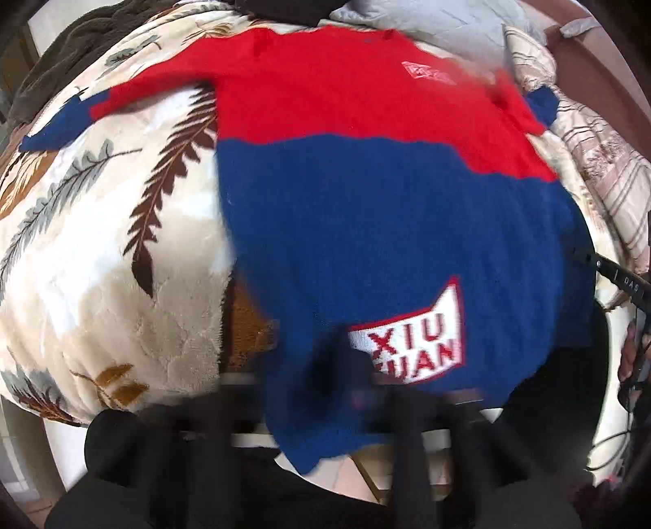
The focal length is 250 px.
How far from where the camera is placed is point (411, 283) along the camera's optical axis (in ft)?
0.436

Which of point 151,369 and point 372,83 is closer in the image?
point 151,369

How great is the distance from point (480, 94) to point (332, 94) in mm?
294

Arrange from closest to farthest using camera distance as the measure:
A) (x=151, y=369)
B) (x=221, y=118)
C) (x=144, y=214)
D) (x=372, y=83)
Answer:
(x=151, y=369) < (x=144, y=214) < (x=221, y=118) < (x=372, y=83)

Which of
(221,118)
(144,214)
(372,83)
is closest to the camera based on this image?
(144,214)

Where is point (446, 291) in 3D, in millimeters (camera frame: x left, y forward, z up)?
(-80, 135, -15)

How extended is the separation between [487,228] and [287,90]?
0.204 metres

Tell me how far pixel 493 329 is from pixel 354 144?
0.163 metres

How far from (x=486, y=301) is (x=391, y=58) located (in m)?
0.344

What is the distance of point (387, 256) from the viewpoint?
0.445ft

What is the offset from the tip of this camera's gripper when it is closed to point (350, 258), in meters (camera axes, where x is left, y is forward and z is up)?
(-0.020, 0.002, 0.039)

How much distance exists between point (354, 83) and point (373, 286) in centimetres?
21.4

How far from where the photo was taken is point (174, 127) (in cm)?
16.3

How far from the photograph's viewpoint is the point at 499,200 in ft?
0.558

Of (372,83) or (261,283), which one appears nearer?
(261,283)

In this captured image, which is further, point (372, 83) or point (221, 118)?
point (372, 83)

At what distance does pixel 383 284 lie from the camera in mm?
131

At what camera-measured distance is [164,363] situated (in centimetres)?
11.2

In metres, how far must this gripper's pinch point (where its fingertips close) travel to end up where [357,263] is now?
0.043

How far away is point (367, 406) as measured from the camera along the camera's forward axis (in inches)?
2.94

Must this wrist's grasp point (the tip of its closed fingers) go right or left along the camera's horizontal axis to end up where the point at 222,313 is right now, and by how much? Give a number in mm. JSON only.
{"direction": "left", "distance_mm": 47}

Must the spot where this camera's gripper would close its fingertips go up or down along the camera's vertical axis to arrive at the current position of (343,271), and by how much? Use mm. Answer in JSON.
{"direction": "up", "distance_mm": 32}

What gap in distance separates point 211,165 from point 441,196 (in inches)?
6.36

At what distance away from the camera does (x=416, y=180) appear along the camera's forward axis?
0.160 meters

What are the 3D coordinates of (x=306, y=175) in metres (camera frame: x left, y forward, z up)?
(0.004, 0.148, 0.055)

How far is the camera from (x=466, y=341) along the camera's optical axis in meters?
0.129

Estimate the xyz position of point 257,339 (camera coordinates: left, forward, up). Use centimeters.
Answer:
(2.8, 12.2, -3.7)
